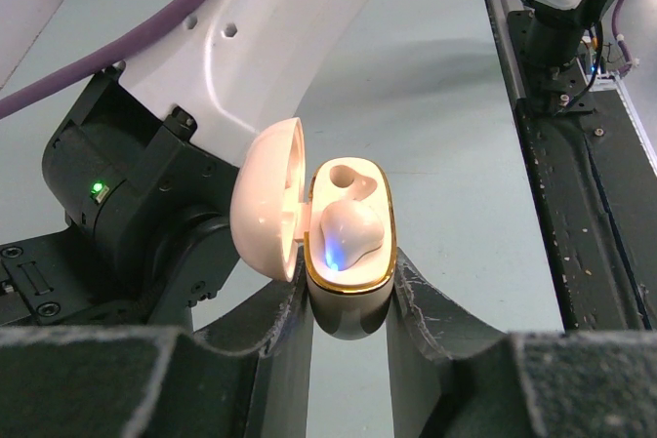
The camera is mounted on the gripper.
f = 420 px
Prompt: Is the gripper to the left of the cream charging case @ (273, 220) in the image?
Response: No.

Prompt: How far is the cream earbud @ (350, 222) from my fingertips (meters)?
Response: About 0.052 meters.

